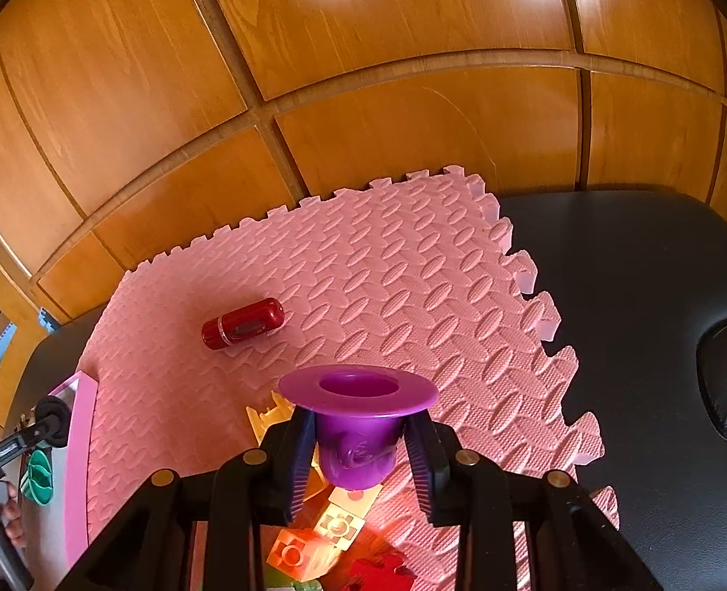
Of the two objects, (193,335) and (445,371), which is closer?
(445,371)

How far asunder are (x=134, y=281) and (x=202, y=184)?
0.207 m

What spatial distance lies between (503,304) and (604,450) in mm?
121

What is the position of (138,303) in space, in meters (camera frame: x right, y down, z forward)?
(-0.317, 0.006, 0.357)

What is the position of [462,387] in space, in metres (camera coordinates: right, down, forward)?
(0.059, 0.054, 0.172)

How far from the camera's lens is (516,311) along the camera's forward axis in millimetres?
196

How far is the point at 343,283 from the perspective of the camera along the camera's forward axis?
260 mm

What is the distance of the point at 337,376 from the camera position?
0.113m

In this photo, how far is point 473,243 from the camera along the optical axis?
0.821ft

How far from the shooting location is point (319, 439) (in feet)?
0.326

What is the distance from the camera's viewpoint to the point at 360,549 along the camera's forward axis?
0.123 metres

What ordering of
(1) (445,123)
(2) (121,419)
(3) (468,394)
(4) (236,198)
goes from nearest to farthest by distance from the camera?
(3) (468,394)
(2) (121,419)
(1) (445,123)
(4) (236,198)

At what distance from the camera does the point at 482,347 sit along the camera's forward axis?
0.186m

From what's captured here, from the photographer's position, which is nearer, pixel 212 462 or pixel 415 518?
pixel 415 518

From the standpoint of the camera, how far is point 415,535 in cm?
12.2

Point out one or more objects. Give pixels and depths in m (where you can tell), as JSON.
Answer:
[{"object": "black padded table", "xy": [646, 341]}, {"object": "purple flanged cup", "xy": [359, 417]}, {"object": "pink foam mat", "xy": [392, 290], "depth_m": 0.239}]

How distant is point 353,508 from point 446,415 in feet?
0.244

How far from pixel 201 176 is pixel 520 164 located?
414mm
